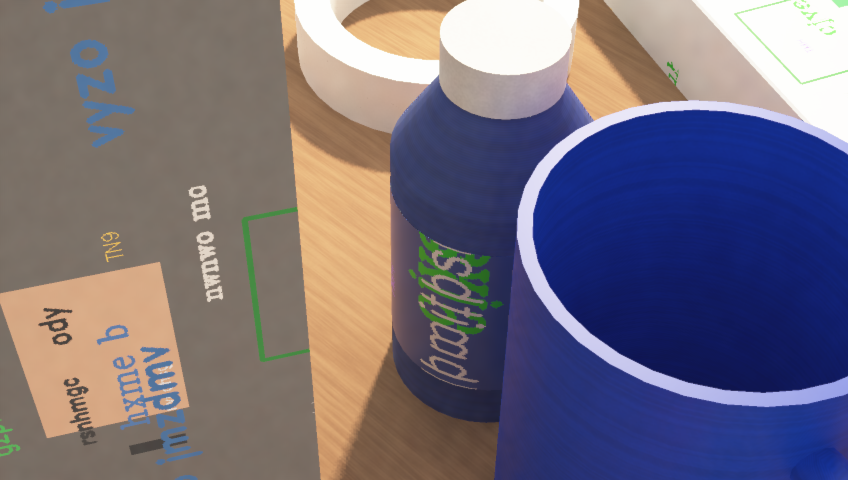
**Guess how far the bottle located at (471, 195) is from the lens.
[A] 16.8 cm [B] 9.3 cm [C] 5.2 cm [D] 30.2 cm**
D

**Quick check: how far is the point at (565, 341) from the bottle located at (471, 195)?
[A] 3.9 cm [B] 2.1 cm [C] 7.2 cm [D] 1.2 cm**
C

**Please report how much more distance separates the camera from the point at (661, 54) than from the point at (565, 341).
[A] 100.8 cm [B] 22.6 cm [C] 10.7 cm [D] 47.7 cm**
B

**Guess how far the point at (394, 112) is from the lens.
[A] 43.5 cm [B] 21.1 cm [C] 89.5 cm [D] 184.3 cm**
A

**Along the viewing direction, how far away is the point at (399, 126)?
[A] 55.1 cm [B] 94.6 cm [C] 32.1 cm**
C

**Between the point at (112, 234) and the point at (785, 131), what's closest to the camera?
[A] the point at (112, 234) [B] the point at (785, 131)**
A

